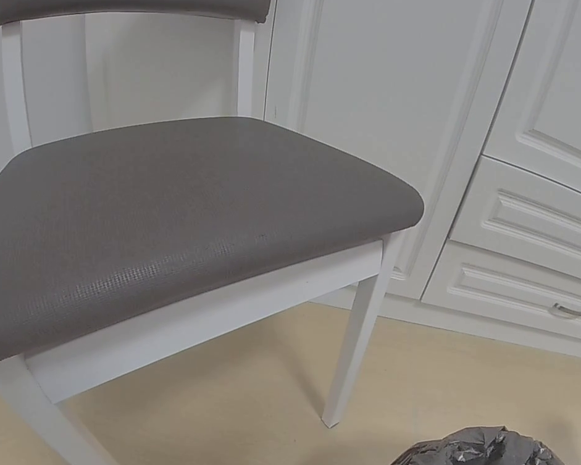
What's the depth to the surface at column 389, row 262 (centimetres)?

33.4

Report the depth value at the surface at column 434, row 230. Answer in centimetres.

62.7

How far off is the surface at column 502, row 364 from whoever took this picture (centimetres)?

64.7

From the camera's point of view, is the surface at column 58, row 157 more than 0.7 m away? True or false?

False

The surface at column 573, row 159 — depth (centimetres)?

48.5

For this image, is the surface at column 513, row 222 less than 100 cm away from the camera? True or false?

True

